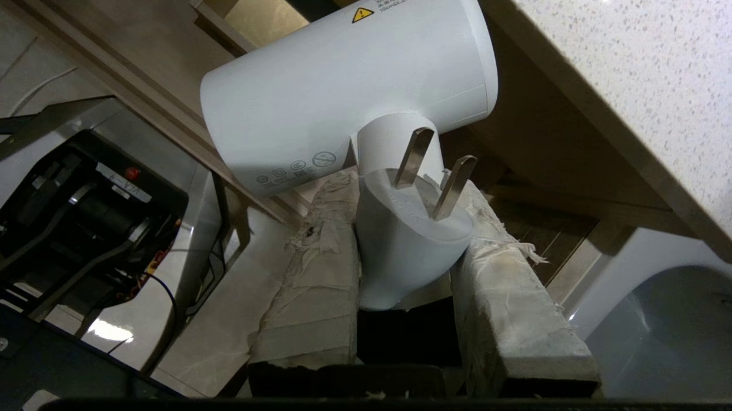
What depth does the camera see the point at [483, 149] at? Roughly is fine. Tell me briefly.
It's 32 inches away.
What depth does the camera see the point at [502, 51] at? Roughly is fine. Tell me briefly.
It's 18 inches away.
What depth does the camera see the point at [71, 146] at? Roughly is fine. Tell me briefly.
It's 31 inches away.
